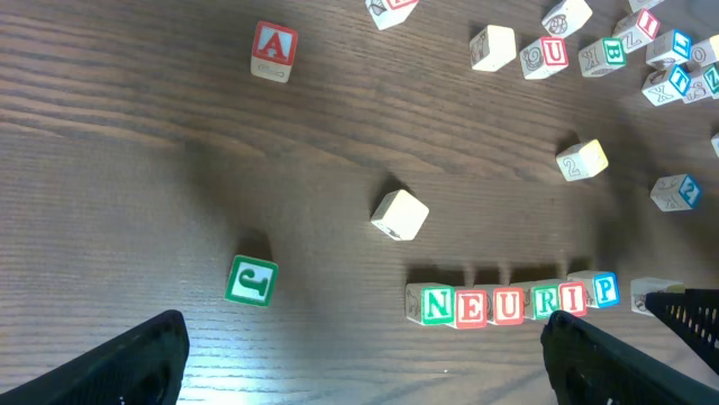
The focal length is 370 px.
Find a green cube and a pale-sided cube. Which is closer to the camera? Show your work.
Green cube: pixel (253, 275), depth ≈ 24.8 cm
Pale-sided cube: pixel (492, 45), depth ≈ 33.4 cm
Comparison: 24.8 < 33.4
Closer to the camera: green cube
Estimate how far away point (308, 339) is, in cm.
28.4
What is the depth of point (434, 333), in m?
0.318
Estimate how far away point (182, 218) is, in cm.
26.6
